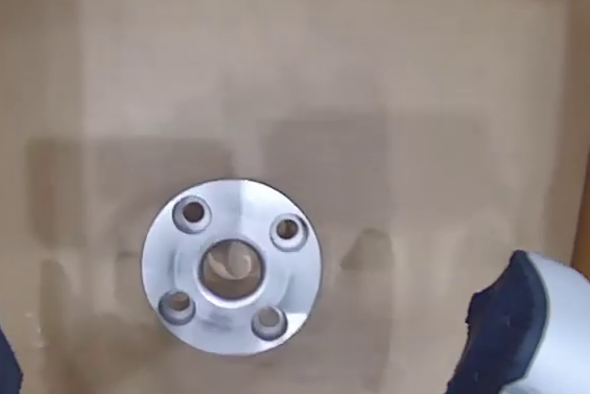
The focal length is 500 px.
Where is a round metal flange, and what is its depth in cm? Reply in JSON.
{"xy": [233, 263], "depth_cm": 16.6}
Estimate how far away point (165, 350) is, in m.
0.18
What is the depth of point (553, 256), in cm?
17.3
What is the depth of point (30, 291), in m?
0.17
